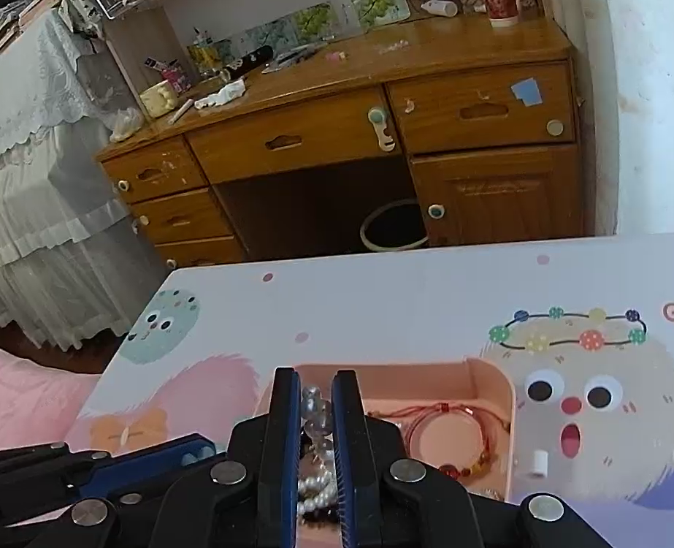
Query: I want to know how far point column 485, row 340 is from the camera.
Result: 34.5 cm.
Query: How far are point column 265, row 298 and point column 144, row 209 from each other?
Result: 88.9 cm.
Query: Report the depth value at point column 475, row 170.
Result: 82.9 cm.
